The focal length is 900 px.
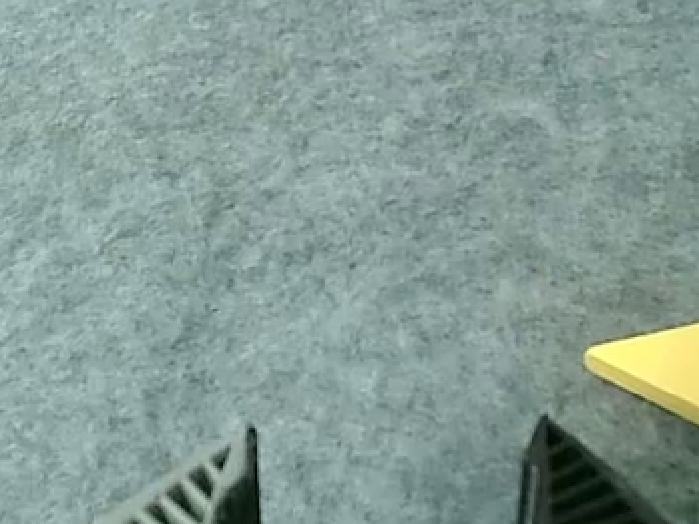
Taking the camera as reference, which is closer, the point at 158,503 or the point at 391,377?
the point at 158,503

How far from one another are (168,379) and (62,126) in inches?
3.94

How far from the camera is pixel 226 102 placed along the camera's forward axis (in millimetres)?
262

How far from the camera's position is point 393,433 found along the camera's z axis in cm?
19.2

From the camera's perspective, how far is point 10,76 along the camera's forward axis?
29.3 centimetres

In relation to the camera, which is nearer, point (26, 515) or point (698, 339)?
point (698, 339)

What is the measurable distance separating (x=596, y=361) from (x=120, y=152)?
0.489 ft

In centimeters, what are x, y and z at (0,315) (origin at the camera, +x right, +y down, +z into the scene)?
(-9.2, 1.4, 23.9)

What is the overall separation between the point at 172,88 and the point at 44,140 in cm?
4.1

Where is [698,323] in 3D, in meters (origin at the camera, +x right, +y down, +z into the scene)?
(0.073, 0.013, 0.189)

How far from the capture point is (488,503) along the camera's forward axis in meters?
0.179

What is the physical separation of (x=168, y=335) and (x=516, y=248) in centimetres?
8.8

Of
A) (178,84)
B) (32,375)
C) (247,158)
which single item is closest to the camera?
(32,375)

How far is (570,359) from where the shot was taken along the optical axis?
0.628 feet

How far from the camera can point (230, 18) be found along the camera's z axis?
283 millimetres

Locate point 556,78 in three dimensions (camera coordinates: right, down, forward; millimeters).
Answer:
(54, -47, 236)

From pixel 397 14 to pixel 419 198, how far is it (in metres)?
0.068

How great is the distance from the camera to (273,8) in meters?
0.280

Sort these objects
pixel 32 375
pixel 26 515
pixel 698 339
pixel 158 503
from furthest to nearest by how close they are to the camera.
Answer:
pixel 32 375 → pixel 26 515 → pixel 698 339 → pixel 158 503

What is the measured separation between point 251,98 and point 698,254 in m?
0.130

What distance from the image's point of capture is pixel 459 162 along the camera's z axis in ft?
0.751

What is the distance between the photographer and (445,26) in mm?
257
